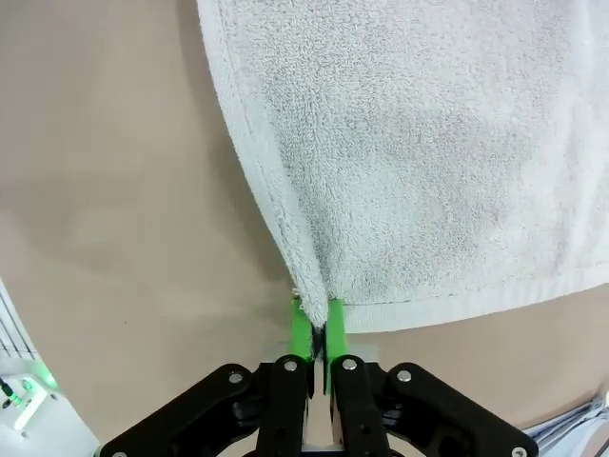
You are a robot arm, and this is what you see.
Between the spot at 527,363 and the spot at 343,86, which is nearer the lens?
I'd say the spot at 343,86.

For the spot at 452,210 and the spot at 343,52, how much farther from the camera is the first in millimeters?
Estimated 23 millimeters.

Range to the spot at 330,243 in millimeters?
Its depth is about 132 millimeters.

depth of the spot at 229,267
Measure in millimeters.
The depth is 147 millimeters.

